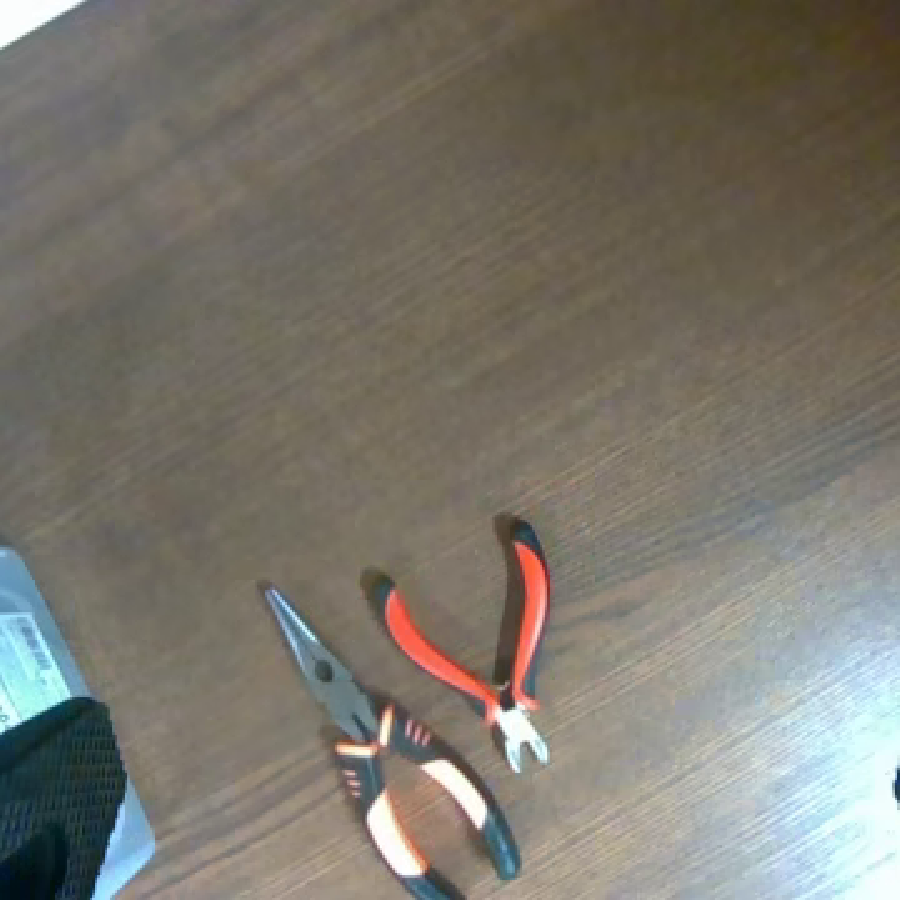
1. Quick one: lateral offset from the jaws to the sticker seen at (18, 676)? Measure in cm.
Probably 19.6 cm to the left.
2. Along the gripper's pointing direction, would the sticker seen at (18, 676) lie beyond a 10 cm advance?
Yep
